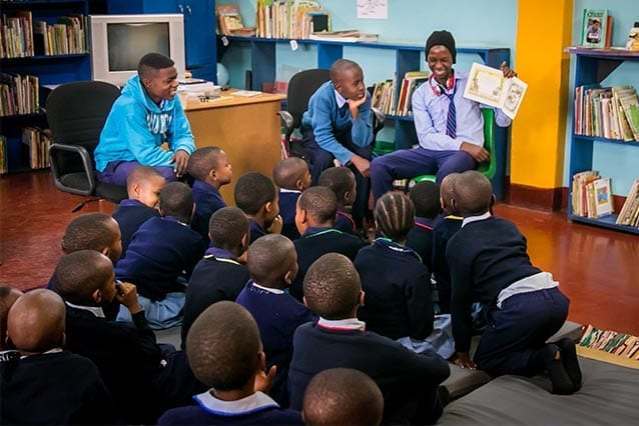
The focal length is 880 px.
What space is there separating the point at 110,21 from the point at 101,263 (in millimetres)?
4822

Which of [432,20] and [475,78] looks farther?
[432,20]

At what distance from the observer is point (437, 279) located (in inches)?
160

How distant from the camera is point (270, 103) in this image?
247 inches

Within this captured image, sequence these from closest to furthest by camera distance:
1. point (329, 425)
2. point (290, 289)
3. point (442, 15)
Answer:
point (329, 425)
point (290, 289)
point (442, 15)

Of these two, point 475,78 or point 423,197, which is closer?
point 423,197

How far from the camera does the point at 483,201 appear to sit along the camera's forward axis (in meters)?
3.50

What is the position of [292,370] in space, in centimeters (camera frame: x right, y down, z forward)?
(-8, 47, 262)

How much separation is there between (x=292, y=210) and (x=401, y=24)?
10.8ft

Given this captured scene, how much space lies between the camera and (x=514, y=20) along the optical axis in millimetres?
6551

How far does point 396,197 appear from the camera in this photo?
3568 millimetres

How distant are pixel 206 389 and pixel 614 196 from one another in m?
4.01

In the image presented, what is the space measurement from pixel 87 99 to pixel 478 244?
2955 mm

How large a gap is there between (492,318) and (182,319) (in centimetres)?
127

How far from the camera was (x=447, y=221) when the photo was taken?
4.01 m

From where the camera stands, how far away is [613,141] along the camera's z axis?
5.86 m

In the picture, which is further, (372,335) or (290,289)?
(290,289)

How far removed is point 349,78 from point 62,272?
3.13 metres

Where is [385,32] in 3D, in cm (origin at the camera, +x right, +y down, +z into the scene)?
(56, -155, 757)

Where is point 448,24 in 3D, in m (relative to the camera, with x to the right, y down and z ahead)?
(1.03, -1.51, 7.07)

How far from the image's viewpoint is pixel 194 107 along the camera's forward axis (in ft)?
19.1

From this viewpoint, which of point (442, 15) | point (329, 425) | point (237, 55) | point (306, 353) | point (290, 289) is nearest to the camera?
point (329, 425)

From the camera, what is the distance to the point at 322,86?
5.99 metres
